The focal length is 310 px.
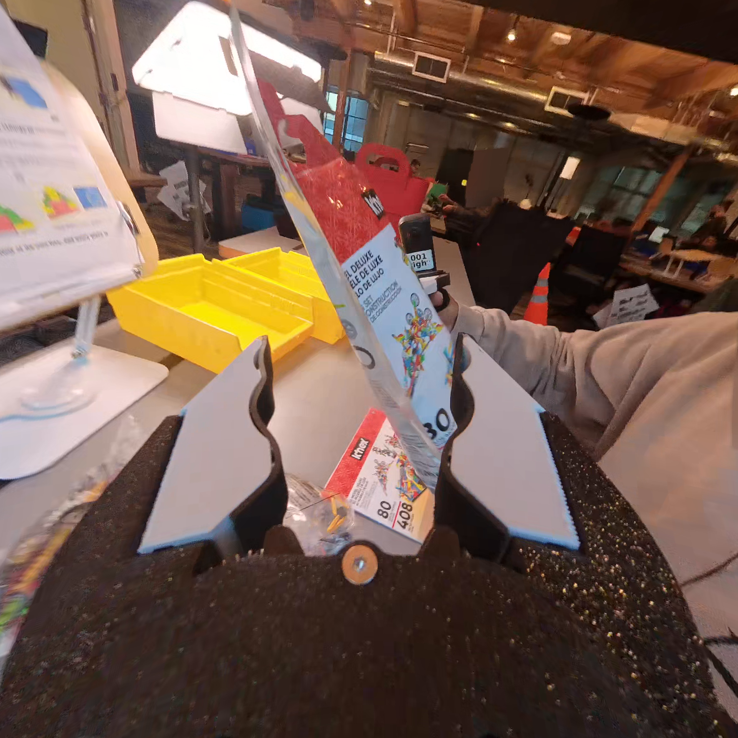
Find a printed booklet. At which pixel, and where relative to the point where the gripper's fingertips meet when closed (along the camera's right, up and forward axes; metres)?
(383, 483), offset (0.019, -0.169, 0.266)

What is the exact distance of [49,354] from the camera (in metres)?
0.471

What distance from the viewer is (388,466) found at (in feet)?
1.459

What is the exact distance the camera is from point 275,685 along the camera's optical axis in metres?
0.040

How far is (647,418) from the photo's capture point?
0.353 meters

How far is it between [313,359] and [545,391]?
428 millimetres

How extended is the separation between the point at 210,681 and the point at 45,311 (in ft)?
1.392

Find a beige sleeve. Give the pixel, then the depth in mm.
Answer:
[559,359], 519 mm

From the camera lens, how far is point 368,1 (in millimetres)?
4895

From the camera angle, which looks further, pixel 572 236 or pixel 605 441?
pixel 572 236

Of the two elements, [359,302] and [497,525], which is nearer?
[497,525]

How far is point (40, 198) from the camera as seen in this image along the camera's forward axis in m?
0.322

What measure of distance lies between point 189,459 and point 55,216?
17.03 inches

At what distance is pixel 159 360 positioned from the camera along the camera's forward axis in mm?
518

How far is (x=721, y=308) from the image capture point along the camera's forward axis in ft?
4.338

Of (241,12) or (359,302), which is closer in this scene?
(359,302)

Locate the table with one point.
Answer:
(319, 399)

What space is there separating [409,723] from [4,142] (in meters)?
0.512

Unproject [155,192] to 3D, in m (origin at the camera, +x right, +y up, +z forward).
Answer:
(-2.388, 1.971, 3.463)

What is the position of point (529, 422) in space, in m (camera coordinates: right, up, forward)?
(0.045, -0.015, 0.087)
